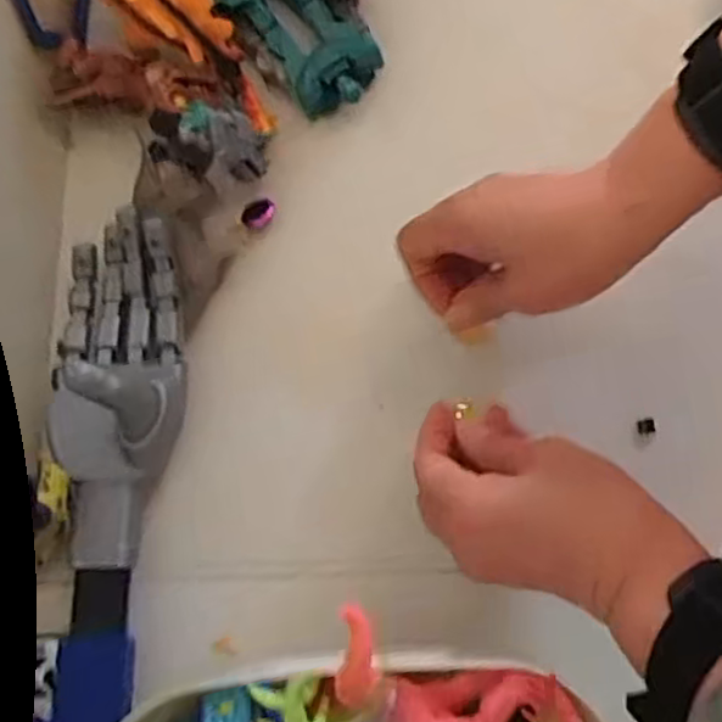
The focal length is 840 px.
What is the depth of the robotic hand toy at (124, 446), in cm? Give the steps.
Edges: (138, 208), (92, 635)
Physical span ≈ 21.3 cm
Span in pixels = sqrt((138 - 92)^2 + (635 - 208)^2) = 429 px
Depth = focal length * physical span / span in pixels = 840 * 21.3 / 429 = 41.7 cm
